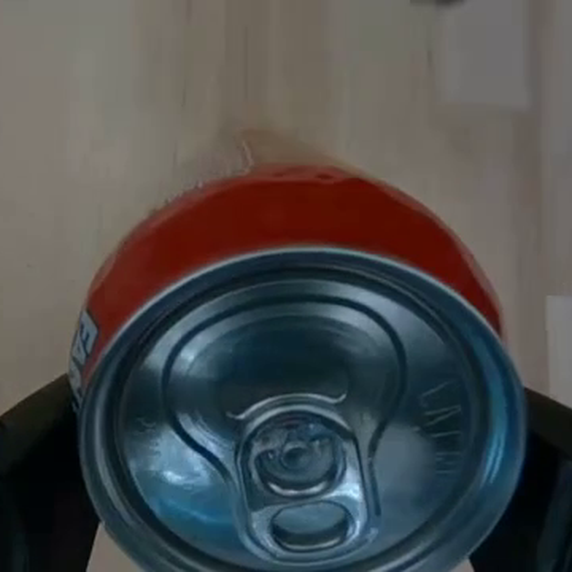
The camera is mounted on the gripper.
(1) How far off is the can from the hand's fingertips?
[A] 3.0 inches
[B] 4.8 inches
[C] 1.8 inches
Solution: [C]
